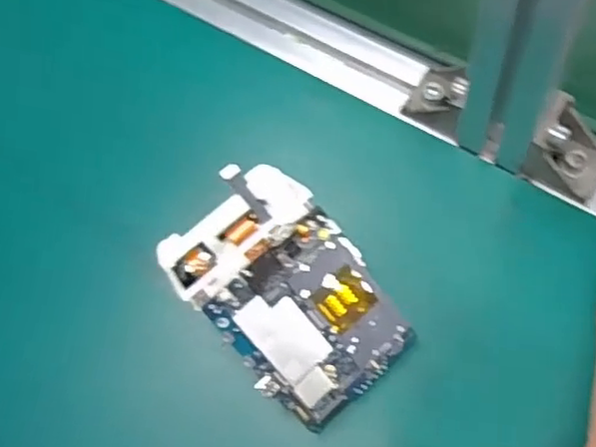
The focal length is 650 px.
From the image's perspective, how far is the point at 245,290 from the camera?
31.0cm

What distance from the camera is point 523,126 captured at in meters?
0.307

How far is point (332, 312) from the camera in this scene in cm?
31.3

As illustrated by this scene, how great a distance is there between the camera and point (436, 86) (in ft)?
1.205

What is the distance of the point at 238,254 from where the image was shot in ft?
1.030

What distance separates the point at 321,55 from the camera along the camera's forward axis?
16.07 inches

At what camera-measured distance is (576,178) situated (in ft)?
1.119

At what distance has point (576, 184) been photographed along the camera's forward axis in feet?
1.116
